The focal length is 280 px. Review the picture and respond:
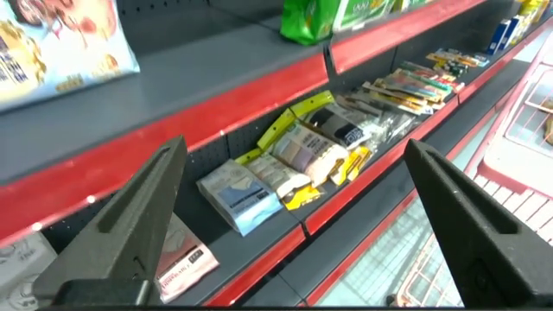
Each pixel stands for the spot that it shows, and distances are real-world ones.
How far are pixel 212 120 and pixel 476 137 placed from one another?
182.0 cm

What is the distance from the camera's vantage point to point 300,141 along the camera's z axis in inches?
30.89

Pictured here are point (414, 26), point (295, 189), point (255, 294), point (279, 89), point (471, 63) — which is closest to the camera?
point (279, 89)

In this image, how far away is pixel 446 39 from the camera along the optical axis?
1.37 meters

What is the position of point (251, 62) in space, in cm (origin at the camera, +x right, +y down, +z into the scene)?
(-2.8, -12.2, 35.2)

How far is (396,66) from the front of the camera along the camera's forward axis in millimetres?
1197

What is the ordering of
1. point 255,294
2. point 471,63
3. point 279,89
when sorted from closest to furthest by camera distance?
1. point 279,89
2. point 255,294
3. point 471,63

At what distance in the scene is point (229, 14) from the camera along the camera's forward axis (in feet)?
1.72

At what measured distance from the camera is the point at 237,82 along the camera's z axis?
1.046 feet

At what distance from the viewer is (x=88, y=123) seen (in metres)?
0.27

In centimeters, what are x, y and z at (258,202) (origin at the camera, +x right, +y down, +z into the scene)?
(-3.4, 9.6, 65.9)

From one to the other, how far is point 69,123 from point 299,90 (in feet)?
0.84

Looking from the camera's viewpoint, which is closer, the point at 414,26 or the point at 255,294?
the point at 414,26

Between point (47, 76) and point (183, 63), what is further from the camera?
point (183, 63)

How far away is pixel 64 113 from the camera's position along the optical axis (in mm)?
284

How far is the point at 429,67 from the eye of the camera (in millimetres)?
1206

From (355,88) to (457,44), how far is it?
0.74 metres

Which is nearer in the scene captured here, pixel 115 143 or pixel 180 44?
pixel 115 143

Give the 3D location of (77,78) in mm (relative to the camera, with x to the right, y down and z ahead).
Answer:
(-206, -88, 299)

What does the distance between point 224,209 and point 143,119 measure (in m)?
0.41

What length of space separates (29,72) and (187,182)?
0.50 meters

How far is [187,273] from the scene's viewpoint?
0.56 metres

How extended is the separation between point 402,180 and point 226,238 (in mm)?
908
